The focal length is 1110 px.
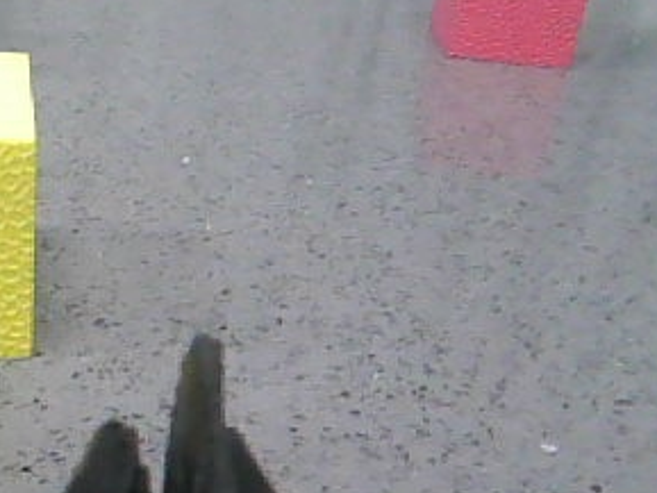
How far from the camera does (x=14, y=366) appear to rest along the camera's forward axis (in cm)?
27.0

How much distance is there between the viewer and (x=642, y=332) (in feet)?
1.100

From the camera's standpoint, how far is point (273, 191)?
388 millimetres

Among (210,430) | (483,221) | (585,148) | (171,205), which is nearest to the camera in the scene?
(210,430)

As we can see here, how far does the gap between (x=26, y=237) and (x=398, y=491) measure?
4.09 inches

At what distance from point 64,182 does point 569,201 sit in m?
0.180

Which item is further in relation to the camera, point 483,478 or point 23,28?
point 23,28

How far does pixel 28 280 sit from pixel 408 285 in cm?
12.3

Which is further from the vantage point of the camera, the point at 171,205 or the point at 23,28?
the point at 23,28

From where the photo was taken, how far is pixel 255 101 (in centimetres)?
46.8

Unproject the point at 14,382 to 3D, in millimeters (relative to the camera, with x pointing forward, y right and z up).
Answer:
(264, -76, -33)

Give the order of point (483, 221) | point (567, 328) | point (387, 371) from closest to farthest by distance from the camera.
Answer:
1. point (387, 371)
2. point (567, 328)
3. point (483, 221)

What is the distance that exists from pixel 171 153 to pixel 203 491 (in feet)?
1.043

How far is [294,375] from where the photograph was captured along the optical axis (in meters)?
0.286

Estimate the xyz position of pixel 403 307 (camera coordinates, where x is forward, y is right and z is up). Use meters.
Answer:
(0.327, 0.021, -0.018)

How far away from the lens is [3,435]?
24.5cm

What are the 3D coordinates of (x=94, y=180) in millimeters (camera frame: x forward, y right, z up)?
(374, -80, 23)

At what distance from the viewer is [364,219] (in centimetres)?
37.7

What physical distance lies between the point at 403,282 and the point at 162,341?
8.4 centimetres

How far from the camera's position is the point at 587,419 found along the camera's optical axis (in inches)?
11.45

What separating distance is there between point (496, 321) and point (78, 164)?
0.154m

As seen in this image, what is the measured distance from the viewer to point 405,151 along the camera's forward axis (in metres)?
0.440

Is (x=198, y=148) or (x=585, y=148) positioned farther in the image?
(x=585, y=148)
